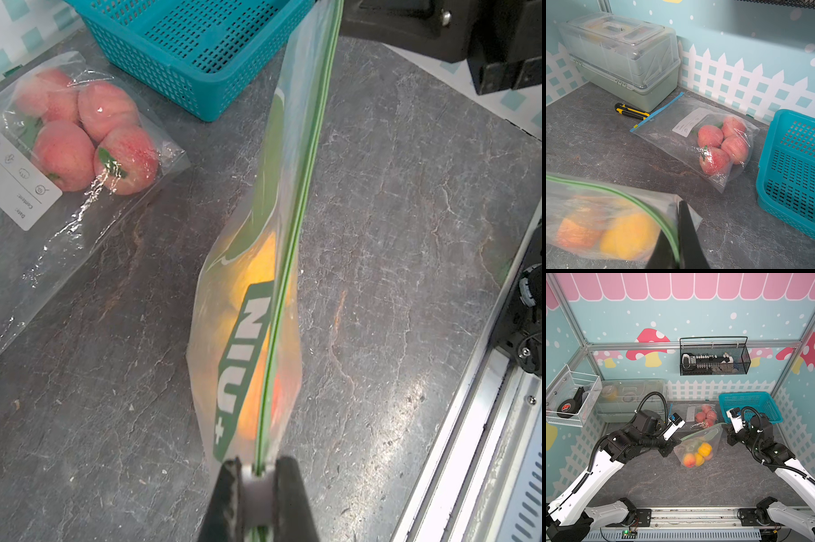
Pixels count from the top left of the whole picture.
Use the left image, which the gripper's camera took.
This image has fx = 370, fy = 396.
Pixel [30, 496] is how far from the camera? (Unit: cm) Approximately 33.1 centimetres.
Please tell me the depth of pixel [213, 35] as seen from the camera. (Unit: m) I'd say 0.591 metres.
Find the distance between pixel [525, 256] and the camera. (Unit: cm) That's 50.4 centimetres.
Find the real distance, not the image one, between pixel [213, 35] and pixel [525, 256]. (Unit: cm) Best guess: 55.6 centimetres.
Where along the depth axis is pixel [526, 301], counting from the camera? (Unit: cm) I'd estimate 47.1 centimetres.
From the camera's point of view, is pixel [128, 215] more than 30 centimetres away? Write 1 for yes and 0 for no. 1
